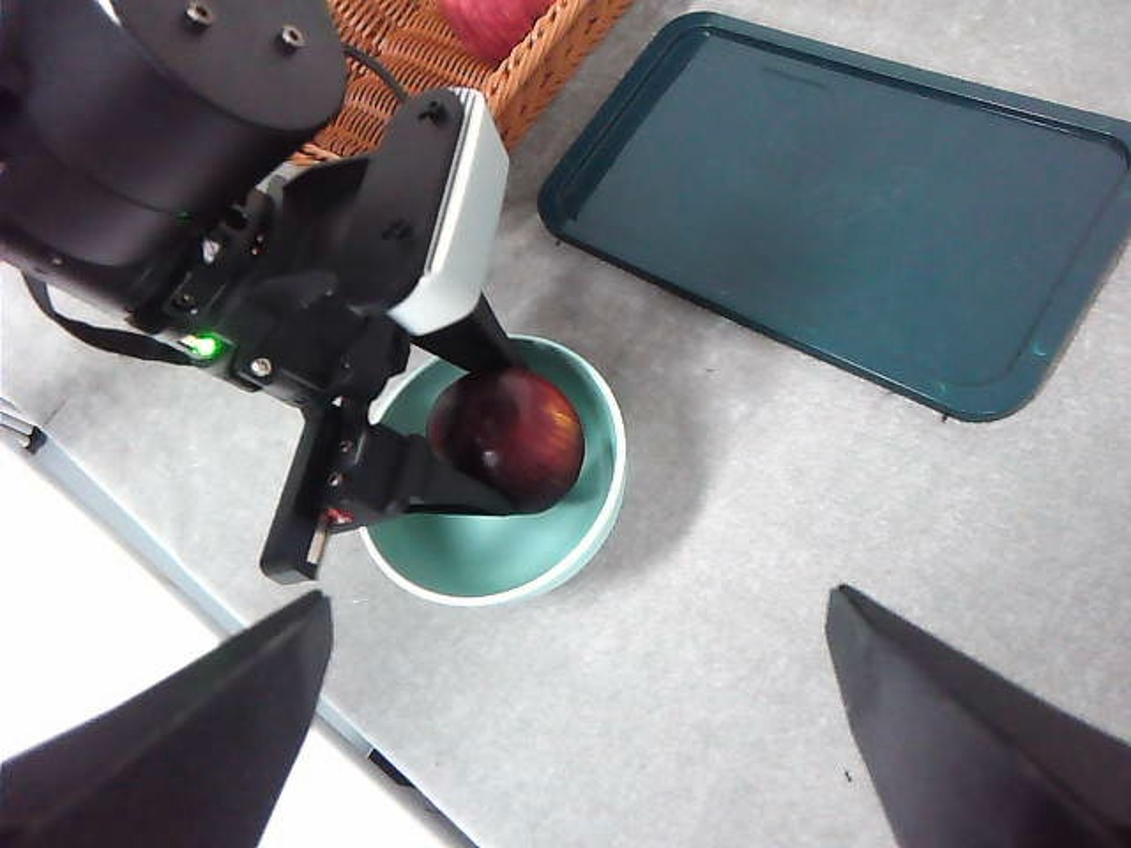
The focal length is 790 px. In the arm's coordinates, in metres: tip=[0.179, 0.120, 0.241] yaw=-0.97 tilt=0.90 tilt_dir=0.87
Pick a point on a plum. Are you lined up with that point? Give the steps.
Plum: pixel (509, 433)
Spot straight below the gripper: (758, 755)
Gap right in the image: about -0.069 m
Gap up in the image: about 0.102 m
Image right, in the arm's axes = (cos(yaw), sin(yaw)) = (cos(-0.97), sin(-0.97)) = (0.565, -0.825)
Image up, in the arm's axes = (-sin(yaw), cos(yaw)) = (0.825, 0.565)
Move = gap right * image right + gap up * image up = -0.069 * (0.565, -0.825) + 0.102 * (0.825, 0.565) = (0.045, 0.115) m
New position = tip + move = (0.179, 0.120) + (0.045, 0.115) = (0.224, 0.235) m
Distance to move = sqrt(0.045^2 + 0.115^2) = 0.123 m
Lined up (within 0.02 m)? 0.123 >= 0.02, so no
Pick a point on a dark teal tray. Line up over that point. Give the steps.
Dark teal tray: pixel (847, 195)
Spot straight below the gripper: (758, 755)
Gap right in the image: about 0.069 m
Gap up in the image: about 0.252 m
Image right, in the arm's axes = (cos(yaw), sin(yaw)) = (cos(-0.97), sin(-0.97)) = (0.565, -0.825)
Image up, in the arm's axes = (-sin(yaw), cos(yaw)) = (0.825, 0.565)
Move = gap right * image right + gap up * image up = 0.069 * (0.565, -0.825) + 0.252 * (0.825, 0.565) = (0.247, 0.085) m
New position = tip + move = (0.179, 0.120) + (0.247, 0.085) = (0.426, 0.205) m
Distance to move = sqrt(0.247^2 + 0.085^2) = 0.261 m
Already lined up (within 0.02 m)? 0.261 >= 0.02, so no
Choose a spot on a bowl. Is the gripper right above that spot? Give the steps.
Bowl: pixel (605, 488)
Spot straight below the gripper: (758, 755)
Gap right in the image: about -0.049 m
Gap up in the image: about 0.100 m
Image right, in the arm's axes = (cos(yaw), sin(yaw)) = (cos(-0.97), sin(-0.97)) = (0.565, -0.825)
Image up, in the arm's axes = (-sin(yaw), cos(yaw)) = (0.825, 0.565)
Move = gap right * image right + gap up * image up = -0.049 * (0.565, -0.825) + 0.100 * (0.825, 0.565) = (0.055, 0.097) m
New position = tip + move = (0.179, 0.120) + (0.055, 0.097) = (0.234, 0.217) m
Distance to move = sqrt(0.055^2 + 0.097^2) = 0.112 m
Lined up (within 0.02 m)? 0.112 >= 0.02, so no
